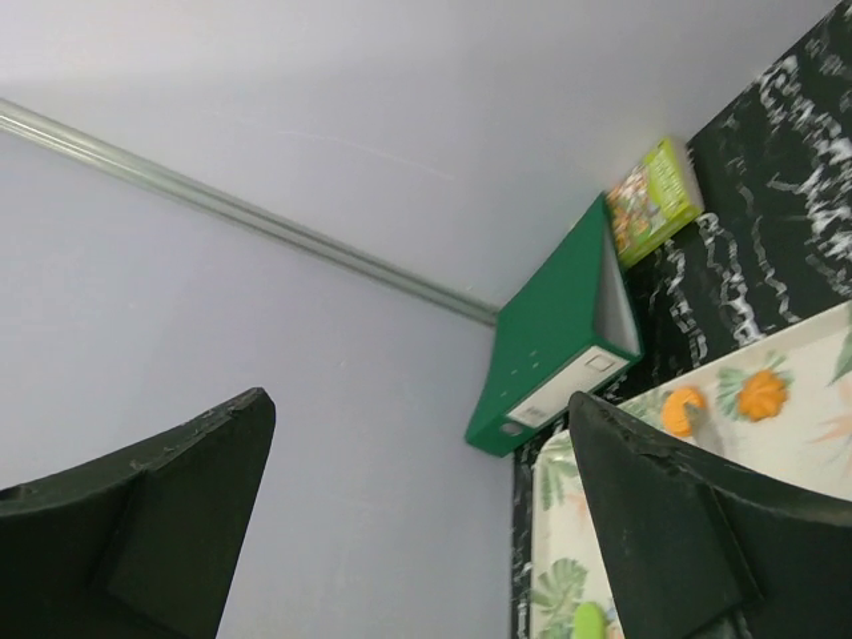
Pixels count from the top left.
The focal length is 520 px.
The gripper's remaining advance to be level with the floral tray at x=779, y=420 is 13.5 centimeters.
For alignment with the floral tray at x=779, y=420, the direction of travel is right.
